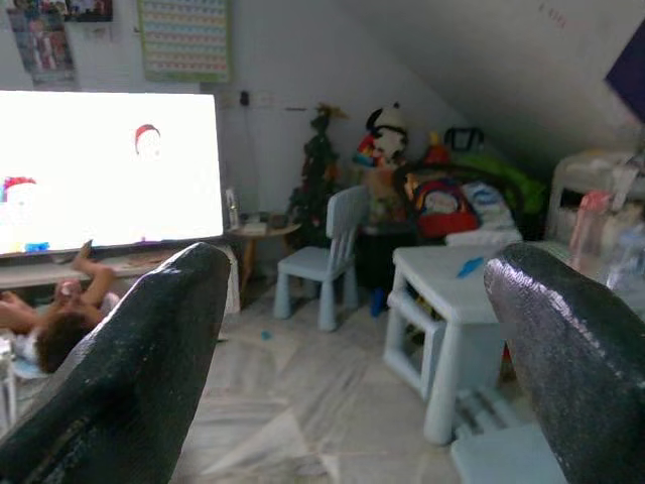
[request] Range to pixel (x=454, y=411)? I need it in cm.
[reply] Looks like 111.4 cm.
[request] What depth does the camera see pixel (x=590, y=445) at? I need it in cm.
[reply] Its depth is about 6.6 cm.
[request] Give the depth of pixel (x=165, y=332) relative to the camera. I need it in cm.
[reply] Pixel (x=165, y=332) sits about 6.6 cm away.
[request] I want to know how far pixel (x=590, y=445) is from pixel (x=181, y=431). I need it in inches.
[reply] Estimated: 2.7 in.
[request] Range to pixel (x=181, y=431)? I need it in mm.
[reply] Roughly 75 mm.
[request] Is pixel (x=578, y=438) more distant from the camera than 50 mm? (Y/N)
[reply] Y
